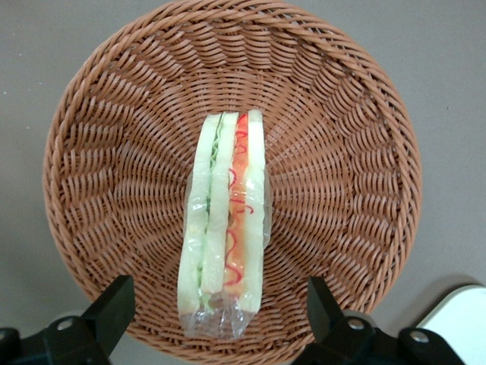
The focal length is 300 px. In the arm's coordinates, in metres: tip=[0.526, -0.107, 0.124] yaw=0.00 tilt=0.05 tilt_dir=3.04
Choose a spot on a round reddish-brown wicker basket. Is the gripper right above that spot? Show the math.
Round reddish-brown wicker basket: at (194, 58)
Spot straight below the gripper: (223, 279)
Gap right in the image ≈ -0.032 m
Gap up in the image ≈ 0.142 m
Image right, in the arm's axes = (cos(yaw), sin(yaw)) = (cos(0.00), sin(0.00)) = (1.000, 0.000)
Image up, in the arm's axes = (-sin(yaw), cos(yaw)) = (0.000, 1.000)
Move = gap right × image right + gap up × image up = -0.032 × (1.000, 0.000) + 0.142 × (0.000, 1.000) = (-0.032, 0.142) m
Target = tip + move = (0.526, -0.107) + (-0.032, 0.142) = (0.494, 0.035) m
Length of the move = √((-0.032)² + 0.142²) = 0.146 m
Lined up (within 0.02 m)? 0.146 ≥ 0.02, so no
